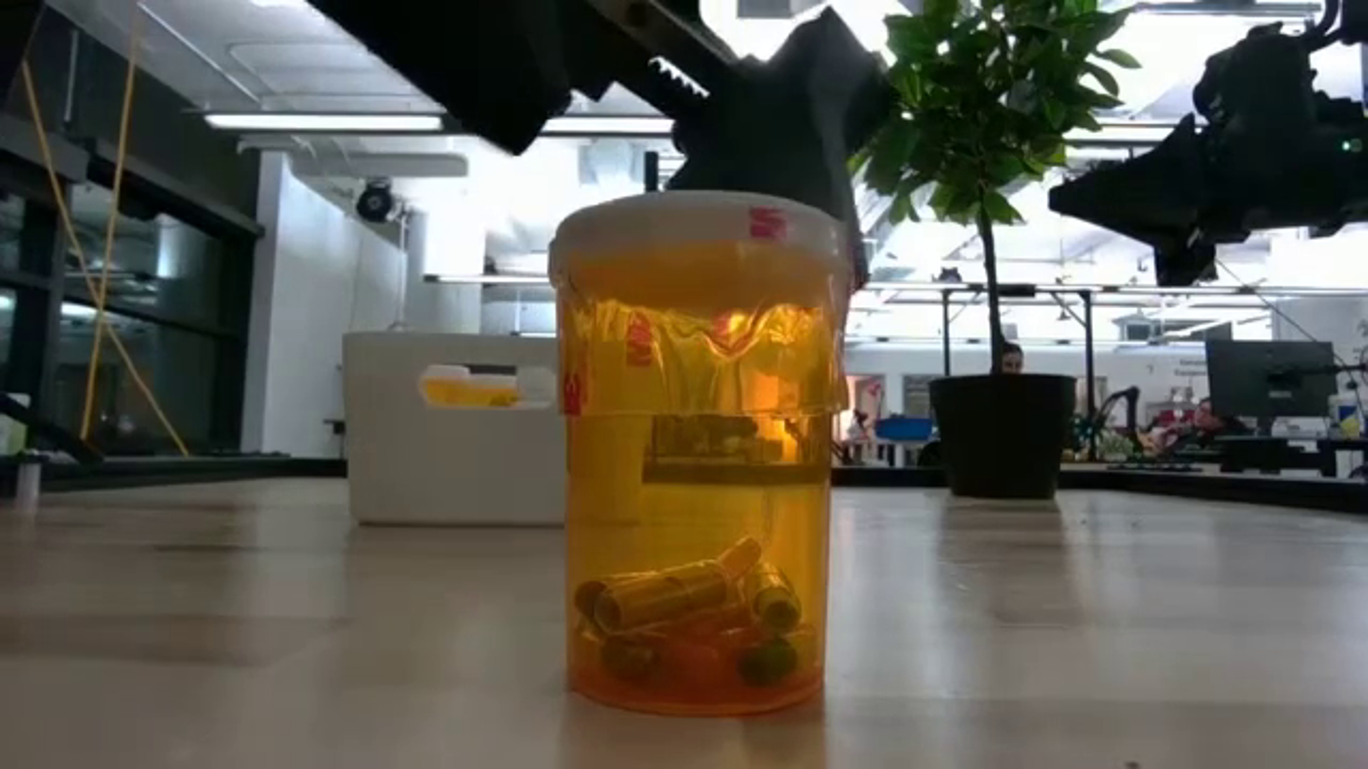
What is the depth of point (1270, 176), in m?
0.346
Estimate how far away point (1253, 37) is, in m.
0.384
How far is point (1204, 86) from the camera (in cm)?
43.3
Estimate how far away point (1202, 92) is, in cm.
43.7
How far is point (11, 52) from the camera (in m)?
0.358
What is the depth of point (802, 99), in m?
0.166
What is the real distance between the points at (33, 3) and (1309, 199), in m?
0.677
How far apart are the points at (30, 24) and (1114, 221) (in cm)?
61.2
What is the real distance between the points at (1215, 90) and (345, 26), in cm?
50.5
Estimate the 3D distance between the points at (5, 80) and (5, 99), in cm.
1.0
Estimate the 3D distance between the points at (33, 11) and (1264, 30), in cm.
65.2
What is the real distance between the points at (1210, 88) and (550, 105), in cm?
50.2
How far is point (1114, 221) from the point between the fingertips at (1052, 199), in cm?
3.8
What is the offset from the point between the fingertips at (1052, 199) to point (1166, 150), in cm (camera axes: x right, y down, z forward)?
4.6, -1.8, -3.9
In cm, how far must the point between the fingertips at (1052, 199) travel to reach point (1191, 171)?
7.5
